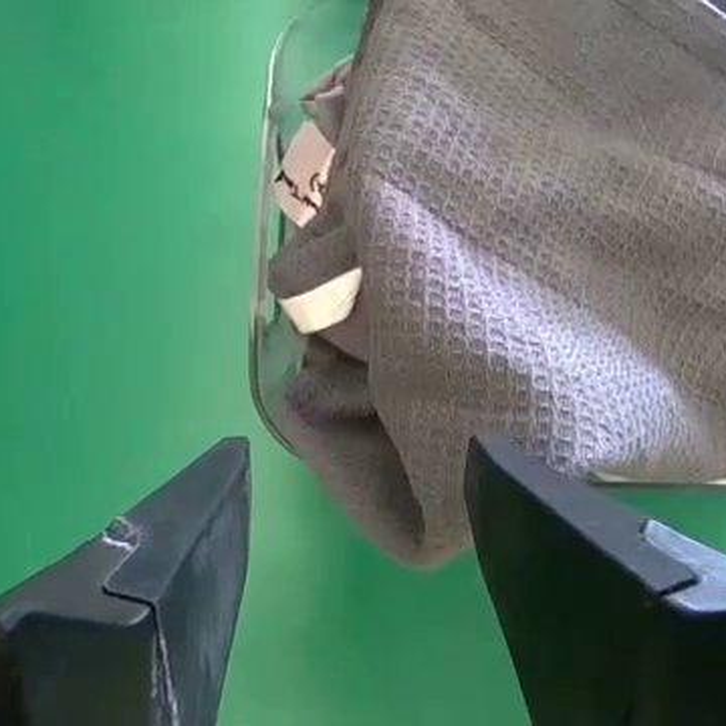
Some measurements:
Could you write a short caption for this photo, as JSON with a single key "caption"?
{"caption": "A crumpled textured cloth spilling over the edge of a clear container, seen between two dark gripper fingers"}
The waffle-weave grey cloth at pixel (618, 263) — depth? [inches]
7.2 inches.
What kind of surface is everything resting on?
A plain green surface
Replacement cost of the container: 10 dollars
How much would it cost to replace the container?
10 dollars
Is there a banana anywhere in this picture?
No, there isn't a banana in view.
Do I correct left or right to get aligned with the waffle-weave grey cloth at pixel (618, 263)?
Right.
